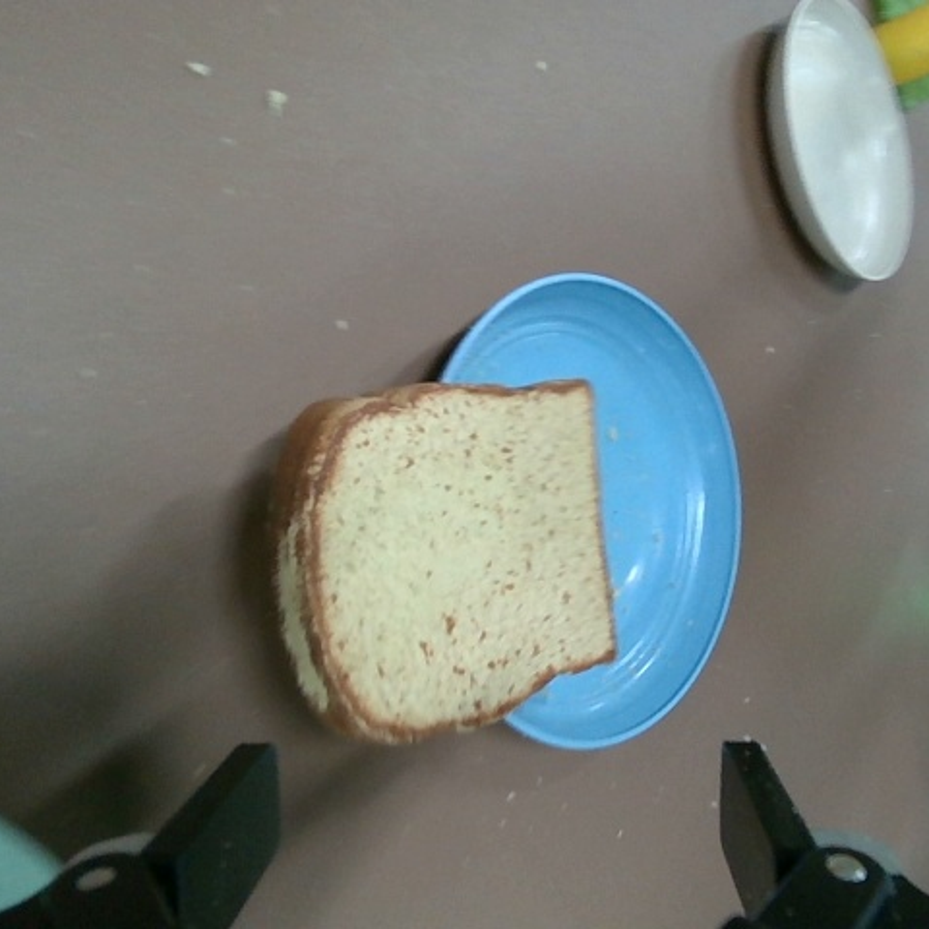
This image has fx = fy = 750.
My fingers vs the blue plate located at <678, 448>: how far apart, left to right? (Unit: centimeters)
right 7.5
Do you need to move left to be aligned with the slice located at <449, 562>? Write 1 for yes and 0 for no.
1
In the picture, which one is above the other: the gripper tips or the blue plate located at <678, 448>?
the blue plate located at <678, 448>
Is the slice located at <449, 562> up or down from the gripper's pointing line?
up
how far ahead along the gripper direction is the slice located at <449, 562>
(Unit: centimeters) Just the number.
6.4
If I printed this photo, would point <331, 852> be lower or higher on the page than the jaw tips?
lower
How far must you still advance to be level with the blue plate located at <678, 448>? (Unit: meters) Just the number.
0.225
